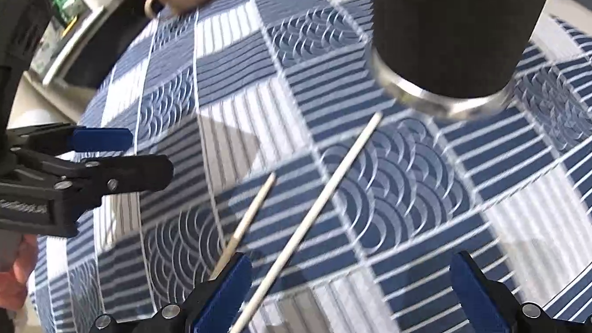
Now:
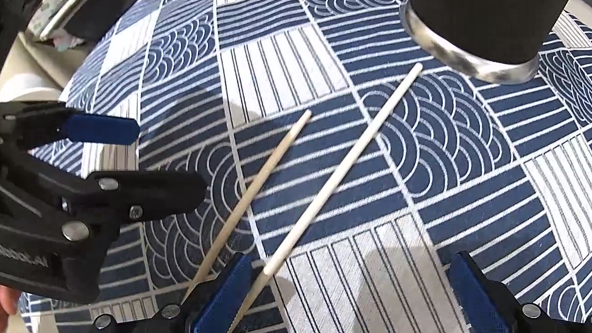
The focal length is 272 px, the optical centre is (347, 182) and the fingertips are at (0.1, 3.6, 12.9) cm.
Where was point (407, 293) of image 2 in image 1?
out of view
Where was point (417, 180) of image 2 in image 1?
[370, 236]
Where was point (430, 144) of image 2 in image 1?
[385, 200]
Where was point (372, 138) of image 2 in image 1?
[329, 197]
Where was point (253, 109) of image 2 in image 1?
[228, 172]
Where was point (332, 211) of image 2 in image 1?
[294, 267]
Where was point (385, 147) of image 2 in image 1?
[341, 205]
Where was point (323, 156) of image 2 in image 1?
[285, 218]
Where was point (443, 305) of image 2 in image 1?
out of view
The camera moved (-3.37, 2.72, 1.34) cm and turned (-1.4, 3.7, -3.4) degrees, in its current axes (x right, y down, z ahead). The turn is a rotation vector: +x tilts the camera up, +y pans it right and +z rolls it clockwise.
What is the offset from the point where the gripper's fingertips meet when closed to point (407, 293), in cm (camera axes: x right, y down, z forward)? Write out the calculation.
In image 1: out of view, so can't triangulate
Depth: about 11.4 cm
Right of the camera: about 2.7 cm
Down from the camera: about 5.0 cm
Offset = (right, down, depth) - fingertips = (2.7, 5.0, 11.4) - (0.1, 3.6, 12.9) = (2.6, 1.4, -1.5) cm
Would the fingertips close on that exact spot? maybe
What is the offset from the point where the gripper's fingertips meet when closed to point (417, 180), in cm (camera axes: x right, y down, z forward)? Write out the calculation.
In image 1: (370, 236)
Lens distortion: small
With the camera's turn undone = (370, 236) rotated by (1.4, -3.7, 3.4) degrees = (349, 230)
Shift in x = 349 - 417 = -68 px
Pixels from centre = 349 - 347 = 2 px
Depth = (focal length * move right - pixels from centre * move ahead) / shift = (272 * (-3.37) - 2 * 1.34) / (-68) = (-916.64 - 2.68) / (-68) = -919.32 / (-68) = 13.5 cm
Right of the camera = (x - centre x) * depth / focal length = (417 - 347) * 13.5 / 272 = 3.5 cm
Down from the camera = (y - centre y) * depth / focal length = (180 - 182) * 13.5 / 272 = -0.1 cm
Offset = (right, down, depth) - fingertips = (3.5, -0.1, 13.5) - (0.1, 3.6, 12.9) = (3.4, -3.7, 0.6) cm
Would the fingertips close on that exact spot? no
